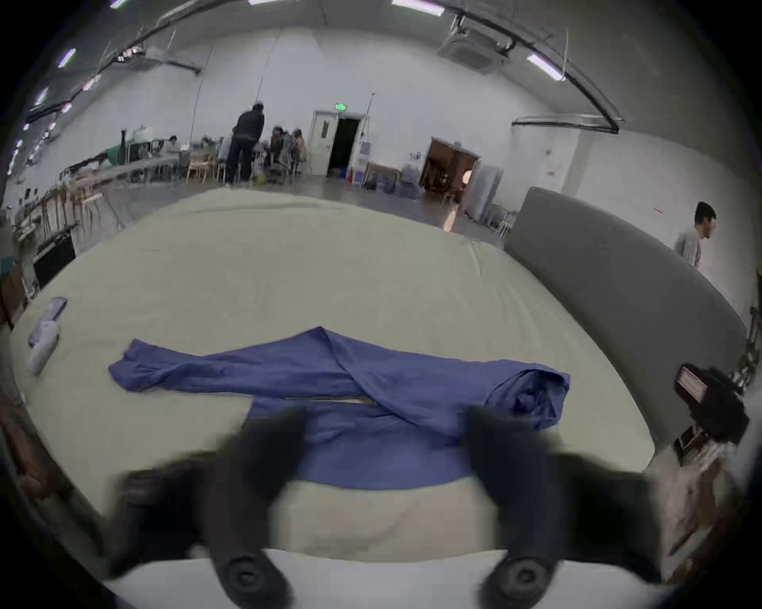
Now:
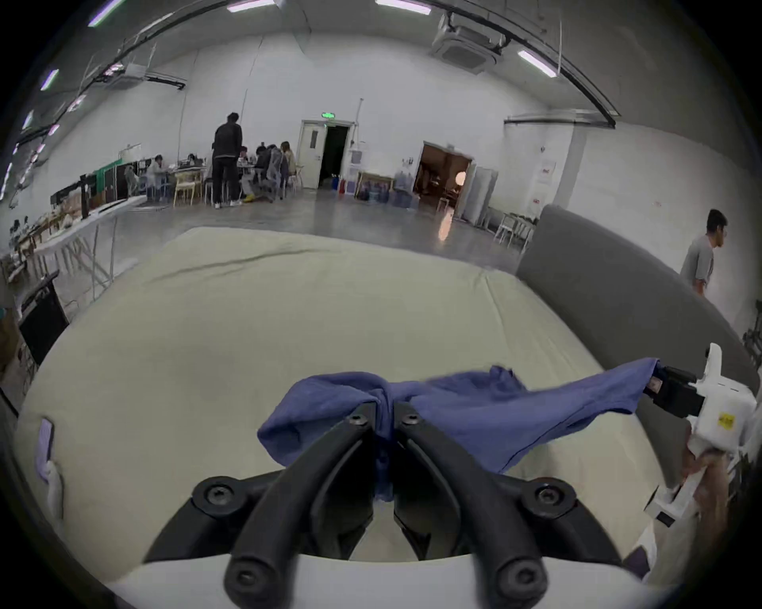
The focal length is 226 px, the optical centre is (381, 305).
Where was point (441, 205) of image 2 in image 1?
[446, 200]
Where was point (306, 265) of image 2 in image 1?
[316, 215]
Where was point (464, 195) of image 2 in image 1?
[468, 191]
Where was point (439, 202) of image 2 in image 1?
[444, 197]
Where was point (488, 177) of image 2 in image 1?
[493, 175]
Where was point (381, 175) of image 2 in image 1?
[388, 167]
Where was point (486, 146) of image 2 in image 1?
[493, 146]
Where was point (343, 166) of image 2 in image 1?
[352, 156]
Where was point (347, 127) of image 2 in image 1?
[357, 120]
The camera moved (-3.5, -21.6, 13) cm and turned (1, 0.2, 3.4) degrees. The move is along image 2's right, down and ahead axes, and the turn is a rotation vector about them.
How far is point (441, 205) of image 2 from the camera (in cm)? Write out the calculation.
In image 1: (446, 200)
Lens distortion: too large to triangulate
Depth by eye ≈ 695.3 cm
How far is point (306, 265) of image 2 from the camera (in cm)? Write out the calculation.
In image 1: (316, 215)
Lens distortion: too large to triangulate
Depth by eye ≈ 78.4 cm
